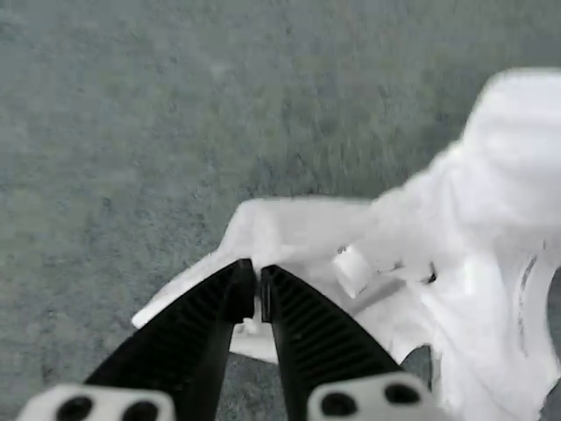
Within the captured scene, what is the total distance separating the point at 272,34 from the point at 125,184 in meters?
0.163

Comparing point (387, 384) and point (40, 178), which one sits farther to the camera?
point (40, 178)

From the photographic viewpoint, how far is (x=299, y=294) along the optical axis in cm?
11.2

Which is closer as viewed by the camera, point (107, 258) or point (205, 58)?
point (107, 258)

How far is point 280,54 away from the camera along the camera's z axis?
0.310 meters

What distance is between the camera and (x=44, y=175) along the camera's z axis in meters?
0.255

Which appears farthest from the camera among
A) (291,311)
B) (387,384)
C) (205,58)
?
(205,58)

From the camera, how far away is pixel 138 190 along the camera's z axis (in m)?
0.261

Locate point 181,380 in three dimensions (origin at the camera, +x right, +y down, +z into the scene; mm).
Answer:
(-18, 35, 81)

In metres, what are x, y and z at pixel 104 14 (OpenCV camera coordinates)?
(-0.120, -0.139, 0.291)

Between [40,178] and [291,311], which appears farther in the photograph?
[40,178]

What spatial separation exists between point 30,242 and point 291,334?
0.210m

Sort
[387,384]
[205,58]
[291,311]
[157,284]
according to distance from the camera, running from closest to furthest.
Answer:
[387,384]
[291,311]
[157,284]
[205,58]

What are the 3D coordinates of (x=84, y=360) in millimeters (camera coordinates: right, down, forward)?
(-106, 89, 228)

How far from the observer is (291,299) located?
0.110 metres

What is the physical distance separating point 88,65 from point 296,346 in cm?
26.5

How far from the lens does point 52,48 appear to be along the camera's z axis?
0.279 meters

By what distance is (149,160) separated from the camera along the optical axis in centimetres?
26.8

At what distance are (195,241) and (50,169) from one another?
0.103 meters

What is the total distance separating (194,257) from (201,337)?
0.536 ft

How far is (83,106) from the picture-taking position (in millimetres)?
272

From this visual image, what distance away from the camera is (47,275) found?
238mm

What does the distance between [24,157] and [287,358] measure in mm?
241
